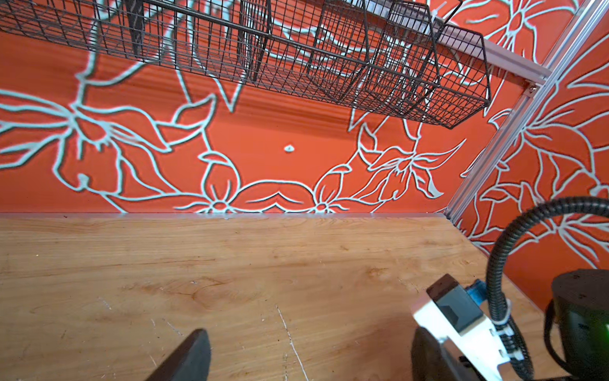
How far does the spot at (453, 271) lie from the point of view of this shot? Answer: 577 mm
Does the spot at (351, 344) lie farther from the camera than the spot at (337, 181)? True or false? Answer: False
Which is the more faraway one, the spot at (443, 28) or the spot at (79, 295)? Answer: The spot at (443, 28)
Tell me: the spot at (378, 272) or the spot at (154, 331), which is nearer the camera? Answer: The spot at (154, 331)
